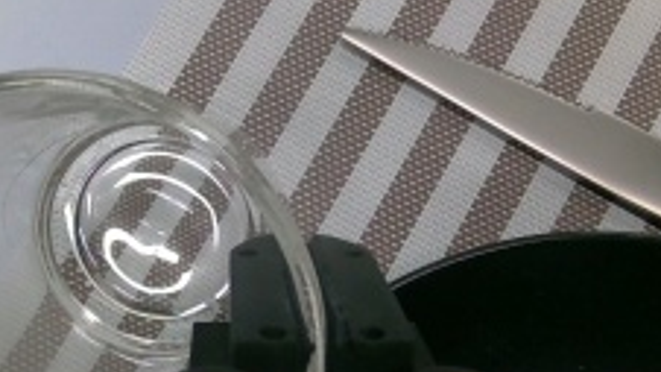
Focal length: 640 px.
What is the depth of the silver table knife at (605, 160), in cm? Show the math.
Actual size ≈ 2.1 cm
Edge pixels: (591, 186), (625, 125)
Size in pixels = √((625 − 591)² + (186 − 125)²) = 70 px
Depth = focal length × actual size / size in pixels = 640 × 2.1 / 70 = 19.2 cm
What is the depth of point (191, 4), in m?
0.185
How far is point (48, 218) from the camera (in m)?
0.170
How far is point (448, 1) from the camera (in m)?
0.185
